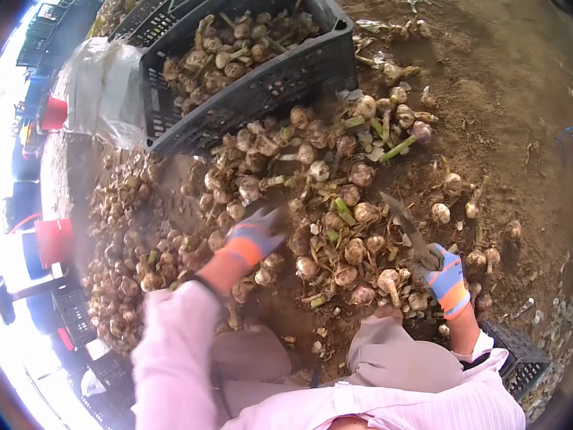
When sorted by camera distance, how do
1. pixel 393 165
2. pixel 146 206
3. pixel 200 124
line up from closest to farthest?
pixel 200 124, pixel 393 165, pixel 146 206

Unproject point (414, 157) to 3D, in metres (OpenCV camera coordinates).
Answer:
(0.286, -0.127, 0.422)

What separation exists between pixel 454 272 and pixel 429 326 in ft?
1.031

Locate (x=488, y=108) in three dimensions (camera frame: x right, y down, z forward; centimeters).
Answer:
(53.9, -28.0, 34.3)

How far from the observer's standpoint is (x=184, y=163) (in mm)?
609

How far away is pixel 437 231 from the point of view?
1.354 ft

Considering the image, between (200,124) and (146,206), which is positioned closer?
(200,124)

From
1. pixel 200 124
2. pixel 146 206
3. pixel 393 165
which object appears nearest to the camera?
pixel 200 124

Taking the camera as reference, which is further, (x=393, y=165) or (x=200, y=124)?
(x=393, y=165)

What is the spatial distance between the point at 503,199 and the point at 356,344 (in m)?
0.548

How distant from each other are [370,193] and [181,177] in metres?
0.541

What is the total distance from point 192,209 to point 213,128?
281 millimetres

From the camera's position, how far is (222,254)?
0.353m

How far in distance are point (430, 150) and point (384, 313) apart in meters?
0.399

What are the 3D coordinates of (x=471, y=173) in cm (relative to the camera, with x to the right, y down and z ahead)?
(44.1, -9.5, 38.3)

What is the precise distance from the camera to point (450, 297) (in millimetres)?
243

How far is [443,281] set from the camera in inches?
9.89

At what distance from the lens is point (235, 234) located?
1.268 feet

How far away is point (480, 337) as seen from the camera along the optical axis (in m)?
0.207

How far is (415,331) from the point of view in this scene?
464mm

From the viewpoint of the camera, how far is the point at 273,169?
0.521 metres

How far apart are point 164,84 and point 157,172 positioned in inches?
11.91
